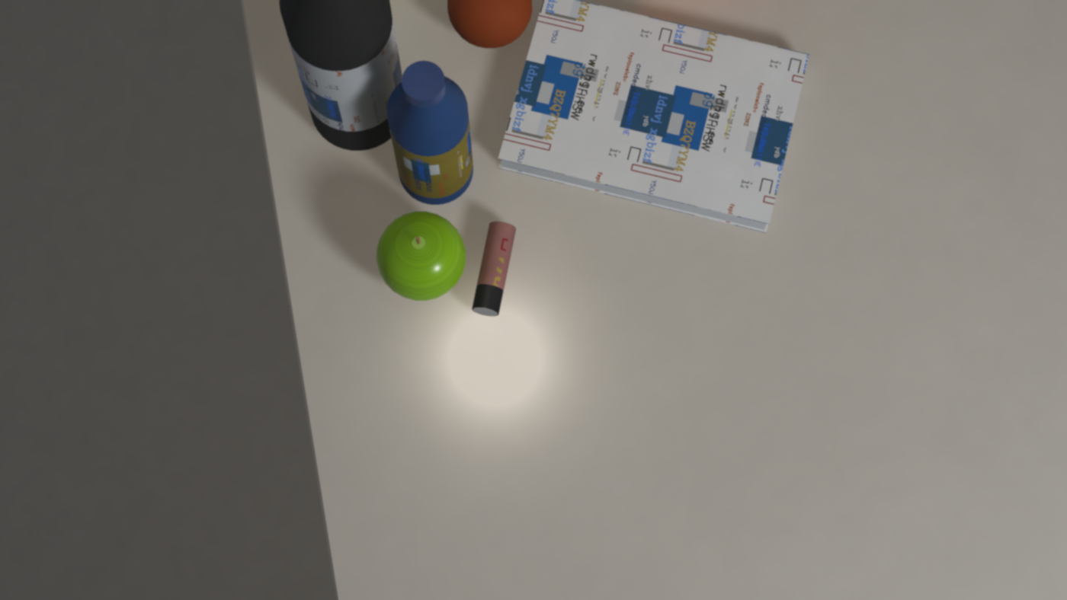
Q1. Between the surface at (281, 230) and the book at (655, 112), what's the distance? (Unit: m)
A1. 0.30

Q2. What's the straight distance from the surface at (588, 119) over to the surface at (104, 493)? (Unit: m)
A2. 1.02

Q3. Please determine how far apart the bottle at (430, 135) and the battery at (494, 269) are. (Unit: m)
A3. 0.13

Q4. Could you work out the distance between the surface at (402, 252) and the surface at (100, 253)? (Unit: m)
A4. 1.03

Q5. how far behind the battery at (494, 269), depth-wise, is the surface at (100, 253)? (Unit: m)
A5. 0.90

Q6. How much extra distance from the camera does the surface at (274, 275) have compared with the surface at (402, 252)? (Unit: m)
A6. 0.93

